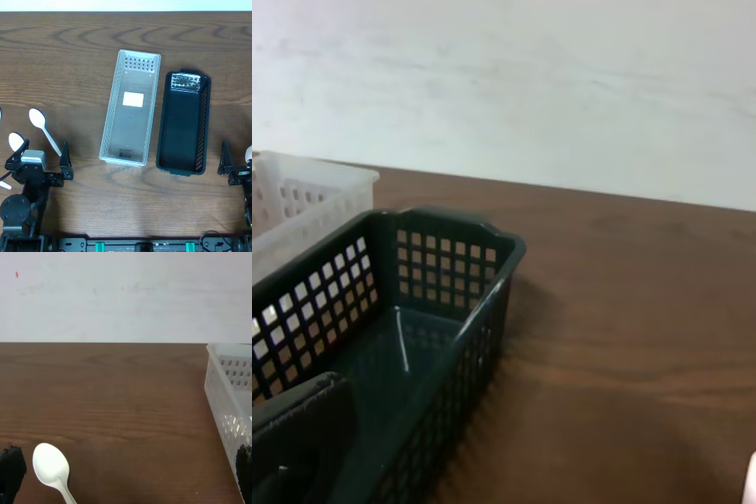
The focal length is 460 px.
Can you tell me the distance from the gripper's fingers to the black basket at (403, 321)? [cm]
From the end effector fingertips to the black basket at (403, 321) it is 29.6 centimetres.
